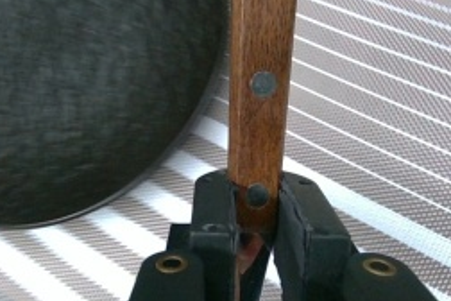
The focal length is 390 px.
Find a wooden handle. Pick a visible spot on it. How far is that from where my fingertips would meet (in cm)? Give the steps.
Where the fingertips would meet: at (244, 203), depth ≈ 11.2 cm
Wooden handle: at (249, 79), depth ≈ 8.3 cm
Ahead = object depth - fingertip depth = 8.3 - 11.2 = -2.9 cm
Right of the fingertips ≈ -0.1 cm
Down from the fingertips ≈ -2.8 cm
Distance = √(ahead² + right² + down²) = √((-2.9)² + (-0.1)² + (-2.8)²) = 4.0 cm
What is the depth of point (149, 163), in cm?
18.7
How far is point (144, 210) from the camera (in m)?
0.203
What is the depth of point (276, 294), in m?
0.180
